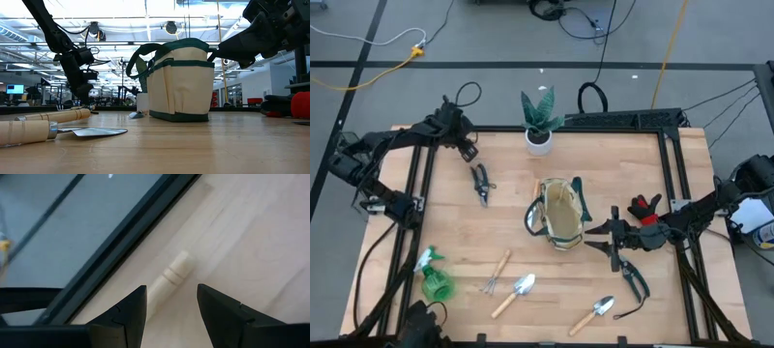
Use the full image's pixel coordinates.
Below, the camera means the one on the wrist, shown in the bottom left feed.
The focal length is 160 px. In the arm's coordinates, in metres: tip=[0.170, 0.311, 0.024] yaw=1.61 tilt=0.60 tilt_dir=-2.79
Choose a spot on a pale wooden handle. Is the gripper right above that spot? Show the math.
Pale wooden handle: pixel (169, 278)
Where the gripper would land: (174, 291)
Offset right in the image ≈ -0.004 m
Offset up in the image ≈ 0.010 m
Image right, in the arm's axes = (cos(yaw), sin(yaw)) = (cos(1.61), sin(1.61)) = (-0.039, 0.999)
Image up, in the arm's axes = (-sin(yaw), cos(yaw)) = (-0.999, -0.039)
Move = offset right × image right + offset up × image up = -0.004 × (-0.039, 0.999) + 0.010 × (-0.999, -0.039) = (-0.010, -0.004) m
Goal = tip + move = (0.170, 0.311) + (-0.010, -0.004) = (0.160, 0.307) m
Length of the move = √((-0.010)² + (-0.004)²) = 0.011 m
Lined up (within 0.02 m)? 0.011 < 0.02, so yes
